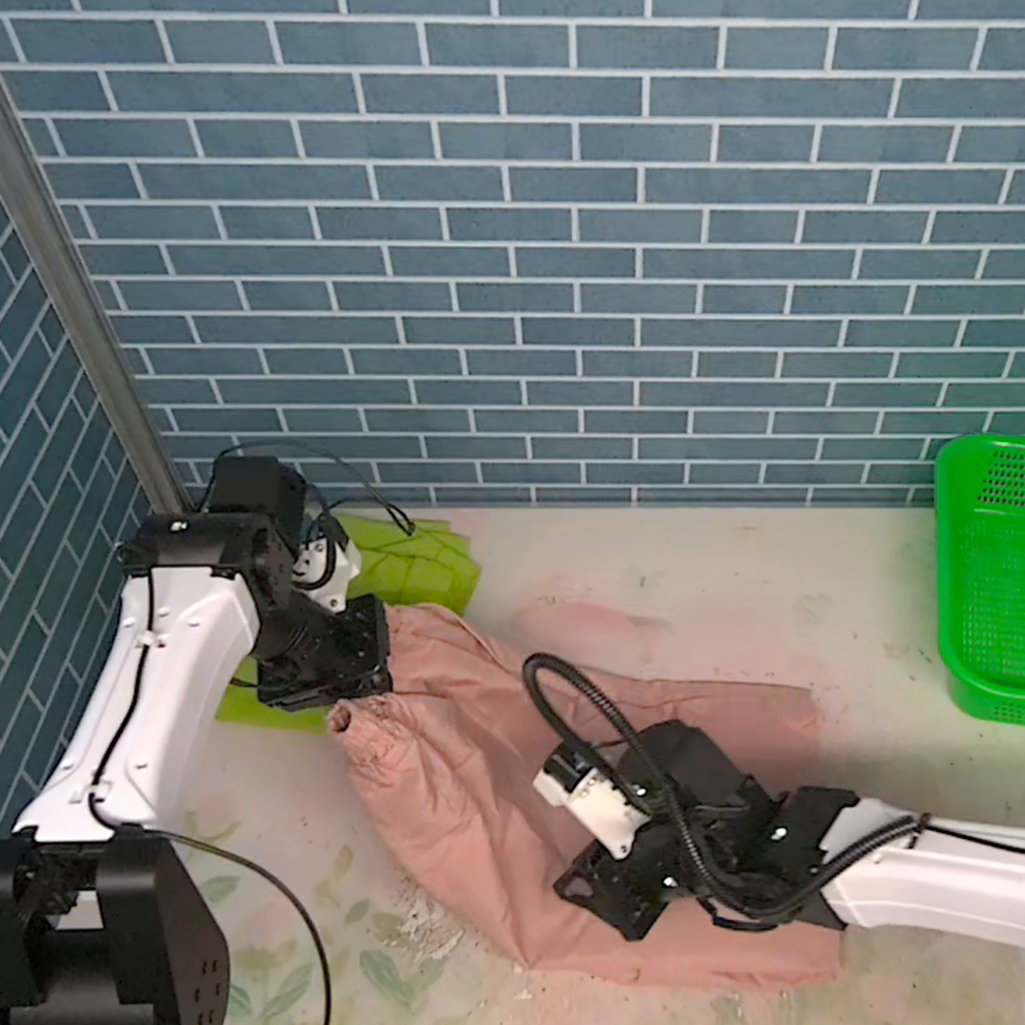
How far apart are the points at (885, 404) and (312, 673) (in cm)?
73.1
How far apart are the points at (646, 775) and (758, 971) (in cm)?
31.1
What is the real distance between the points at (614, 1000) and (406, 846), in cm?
22.4
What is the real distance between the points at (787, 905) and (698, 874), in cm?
7.1
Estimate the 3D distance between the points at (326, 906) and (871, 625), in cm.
63.9
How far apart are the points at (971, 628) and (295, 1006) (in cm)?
77.4
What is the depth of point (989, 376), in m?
1.141
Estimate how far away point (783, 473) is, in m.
1.256
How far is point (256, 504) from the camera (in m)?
0.687
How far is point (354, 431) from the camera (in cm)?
120.8
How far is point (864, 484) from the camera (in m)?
1.276
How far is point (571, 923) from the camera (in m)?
0.888
